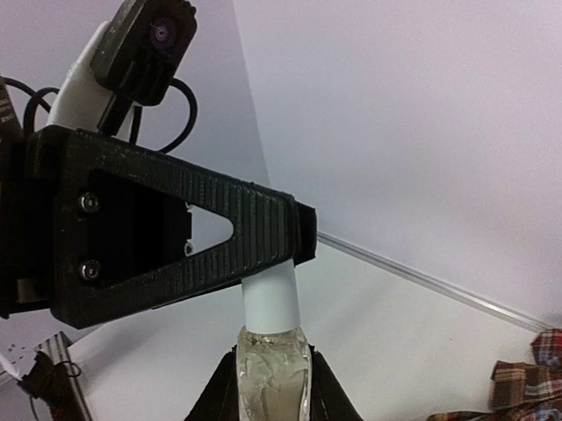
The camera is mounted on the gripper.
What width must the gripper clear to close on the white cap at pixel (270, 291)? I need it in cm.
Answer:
1.5 cm wide.
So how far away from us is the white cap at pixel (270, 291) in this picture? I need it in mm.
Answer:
I'd estimate 81 mm.
